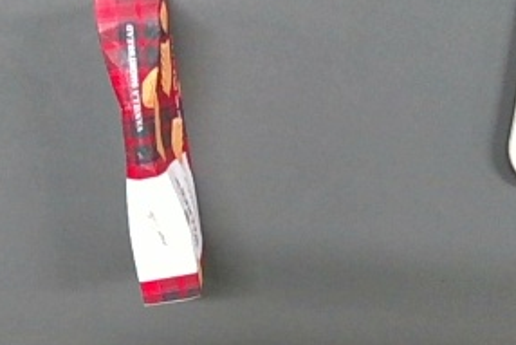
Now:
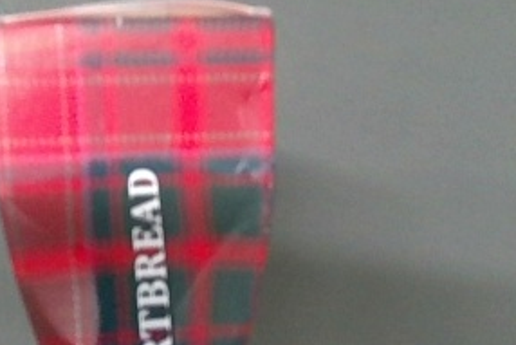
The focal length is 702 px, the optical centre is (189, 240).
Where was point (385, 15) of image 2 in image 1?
out of view
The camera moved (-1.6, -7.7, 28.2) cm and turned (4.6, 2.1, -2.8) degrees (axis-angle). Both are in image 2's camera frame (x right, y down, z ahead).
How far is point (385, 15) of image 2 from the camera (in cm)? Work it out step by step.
Same point in image 1: out of view, so can't triangulate
Depth ≈ 26.7 cm
